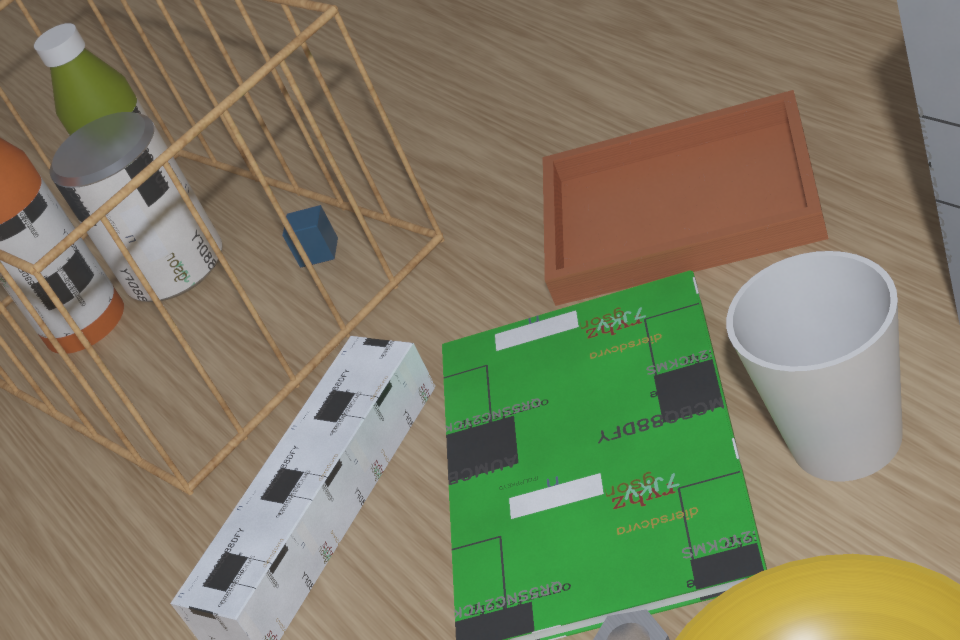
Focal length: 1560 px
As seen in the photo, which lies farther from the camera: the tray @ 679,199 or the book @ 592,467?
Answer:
tray
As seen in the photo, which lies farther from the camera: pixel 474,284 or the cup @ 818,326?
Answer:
pixel 474,284
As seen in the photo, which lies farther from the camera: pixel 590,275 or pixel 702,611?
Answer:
pixel 590,275
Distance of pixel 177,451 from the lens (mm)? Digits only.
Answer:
929
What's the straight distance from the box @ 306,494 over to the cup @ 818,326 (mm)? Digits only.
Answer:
274
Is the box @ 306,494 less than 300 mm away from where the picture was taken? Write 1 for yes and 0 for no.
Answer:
0
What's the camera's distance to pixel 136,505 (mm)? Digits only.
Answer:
906
